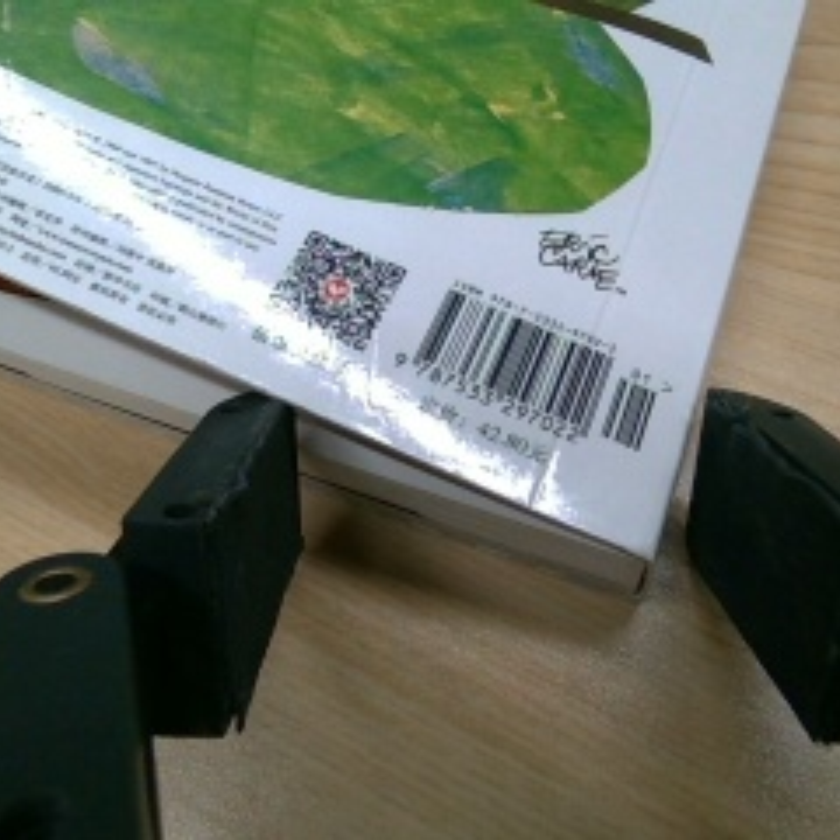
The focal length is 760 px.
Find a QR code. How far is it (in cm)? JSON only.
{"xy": [337, 285], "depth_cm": 10.4}
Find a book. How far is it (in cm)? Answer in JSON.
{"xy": [393, 201], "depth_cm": 11.0}
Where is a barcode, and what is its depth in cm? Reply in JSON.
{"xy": [530, 365], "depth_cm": 10.1}
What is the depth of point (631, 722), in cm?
9.6
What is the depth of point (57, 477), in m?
0.120
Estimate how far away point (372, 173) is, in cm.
11.1
